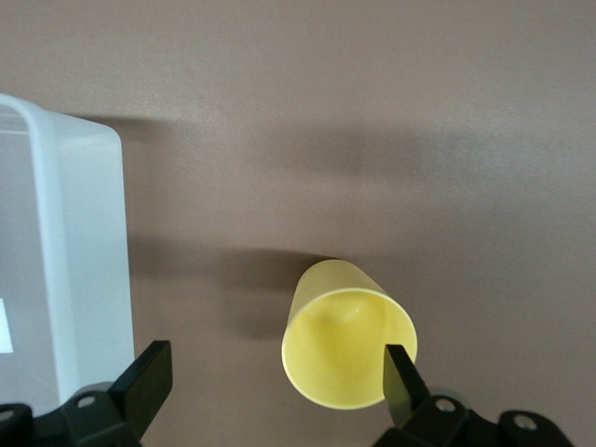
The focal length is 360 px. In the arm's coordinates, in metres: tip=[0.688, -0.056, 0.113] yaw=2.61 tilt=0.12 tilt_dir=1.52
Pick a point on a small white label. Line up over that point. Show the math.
Small white label: pixel (5, 334)
Going straight down, the gripper lands at: (278, 280)
Gap right in the image ≈ -0.213 m
Gap up in the image ≈ -0.037 m
Image right, in the arm's axes = (cos(yaw), sin(yaw)) = (cos(2.61), sin(2.61)) = (-0.862, 0.507)
Image up, in the arm's axes = (-sin(yaw), cos(yaw)) = (-0.507, -0.862)
Move = gap right × image right + gap up × image up = -0.213 × (-0.862, 0.507) + (-0.037) × (-0.507, -0.862) = (0.202, -0.076) m
New position = tip + move = (0.688, -0.056) + (0.202, -0.076) = (0.890, -0.132) m
Length of the move = √(0.202² + (-0.076)²) = 0.216 m
Lined up to begin with (within 0.02 m)? 0.216 ≥ 0.02, so no
